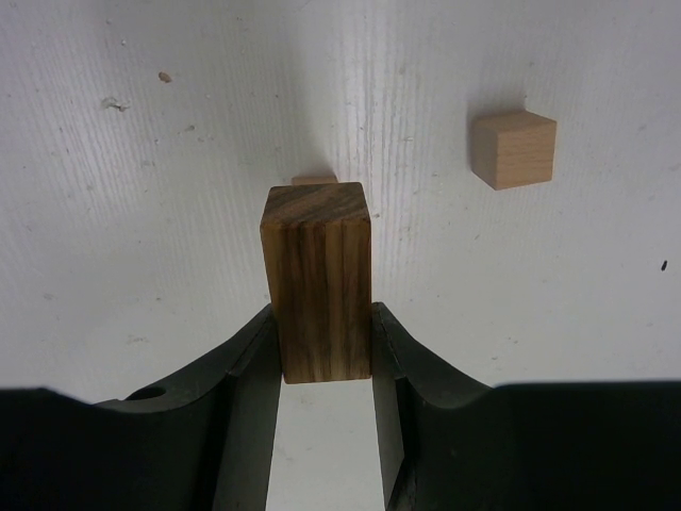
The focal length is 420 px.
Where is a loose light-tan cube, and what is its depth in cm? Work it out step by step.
Location: (514, 149)
Edges: (469, 152), (554, 147)
Size in pixels = √((554 − 469)² + (152 − 147)²) = 85 px
Actual size ≈ 4.2 cm
Distance = focal length × actual size / size in pixels = 420 × 4.2 / 85 = 20.8 cm
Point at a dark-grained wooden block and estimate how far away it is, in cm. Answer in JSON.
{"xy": [317, 280], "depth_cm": 12.0}
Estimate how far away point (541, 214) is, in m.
0.251
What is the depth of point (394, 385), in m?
0.079
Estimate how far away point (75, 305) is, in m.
0.245
